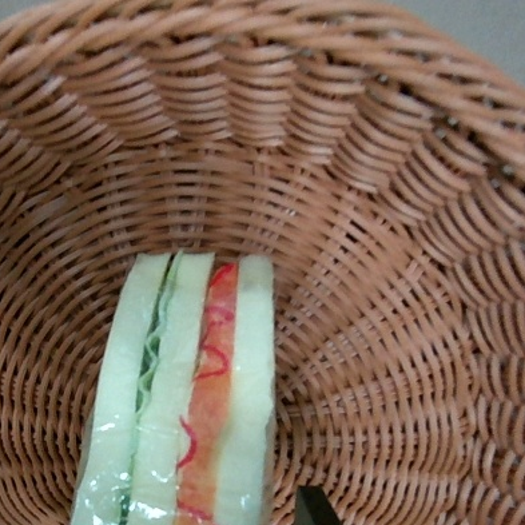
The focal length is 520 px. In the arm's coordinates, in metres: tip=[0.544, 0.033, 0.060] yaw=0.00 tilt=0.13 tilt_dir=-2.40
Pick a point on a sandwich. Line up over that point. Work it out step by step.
Sandwich: pixel (177, 454)
Spot straight below the gripper: (148, 493)
Offset right in the image ≈ 0.011 m
Offset up in the image ≈ 0.023 m
Image right, in the arm's axes = (cos(yaw), sin(yaw)) = (cos(0.00), sin(0.00)) = (1.000, 0.000)
Image up, in the arm's axes = (-sin(yaw), cos(yaw)) = (0.000, 1.000)
Move = offset right × image right + offset up × image up = 0.011 × (1.000, 0.000) + 0.023 × (0.000, 1.000) = (0.011, 0.023) m
Goal = tip + move = (0.544, 0.033) + (0.011, 0.023) = (0.555, 0.056) m
Length of the move = √(0.011² + 0.023²) = 0.025 m
Lined up before the move (within 0.02 m)? 0.025 ≥ 0.02, so no
